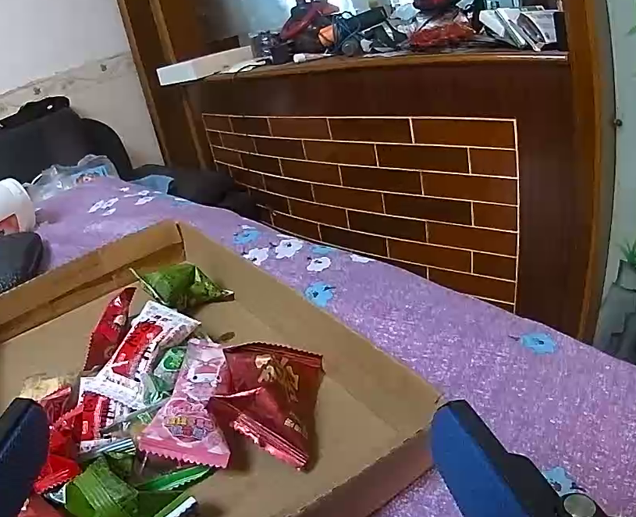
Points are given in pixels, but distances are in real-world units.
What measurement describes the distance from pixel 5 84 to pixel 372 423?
6.051 ft

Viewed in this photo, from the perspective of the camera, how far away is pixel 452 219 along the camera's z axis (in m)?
0.92

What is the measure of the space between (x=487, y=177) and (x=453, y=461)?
2.659 ft

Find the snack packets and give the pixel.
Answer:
[162, 388]

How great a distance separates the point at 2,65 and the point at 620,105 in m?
1.90

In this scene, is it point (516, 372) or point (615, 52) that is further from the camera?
point (615, 52)

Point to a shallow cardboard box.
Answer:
(392, 433)

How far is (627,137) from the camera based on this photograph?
72.8 cm

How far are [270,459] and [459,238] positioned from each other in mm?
791

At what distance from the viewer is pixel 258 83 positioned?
1112mm

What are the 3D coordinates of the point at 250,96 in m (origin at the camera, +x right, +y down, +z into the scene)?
(-0.164, -0.413, 1.165)

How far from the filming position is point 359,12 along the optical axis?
3.220 ft

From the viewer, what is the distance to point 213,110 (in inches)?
52.63

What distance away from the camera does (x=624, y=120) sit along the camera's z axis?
716 millimetres

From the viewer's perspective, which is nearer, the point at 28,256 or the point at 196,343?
the point at 196,343

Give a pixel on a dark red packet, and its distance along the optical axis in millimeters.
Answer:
[274,401], 210 millimeters

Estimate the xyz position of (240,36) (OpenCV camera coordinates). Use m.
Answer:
(-0.224, -0.706, 1.392)

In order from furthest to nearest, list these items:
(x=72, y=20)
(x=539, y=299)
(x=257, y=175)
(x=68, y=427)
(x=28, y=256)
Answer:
(x=72, y=20) > (x=257, y=175) > (x=539, y=299) > (x=28, y=256) > (x=68, y=427)

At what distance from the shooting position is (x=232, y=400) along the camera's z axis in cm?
21.0

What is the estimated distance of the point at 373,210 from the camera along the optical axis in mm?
1036
